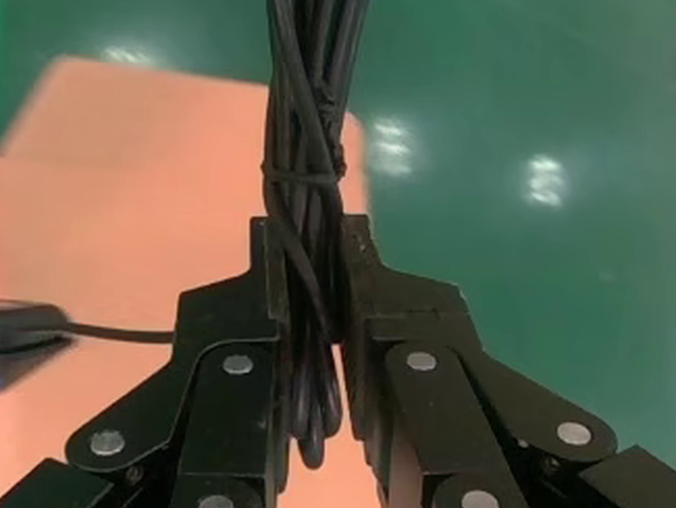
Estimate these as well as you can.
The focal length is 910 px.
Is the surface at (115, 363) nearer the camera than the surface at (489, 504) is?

No.

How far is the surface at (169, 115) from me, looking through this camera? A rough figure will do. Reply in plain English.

I'd estimate 43 centimetres.

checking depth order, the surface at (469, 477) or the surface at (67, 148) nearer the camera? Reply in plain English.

The surface at (469, 477) is closer to the camera.

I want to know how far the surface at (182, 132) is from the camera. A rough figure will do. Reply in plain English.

43 centimetres, roughly.

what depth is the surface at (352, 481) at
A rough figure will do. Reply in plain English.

Maybe 49 centimetres.

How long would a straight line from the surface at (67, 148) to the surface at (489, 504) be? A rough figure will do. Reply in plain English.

Roughly 33 centimetres.

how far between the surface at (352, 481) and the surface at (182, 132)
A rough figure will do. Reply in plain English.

Looks like 21 centimetres.

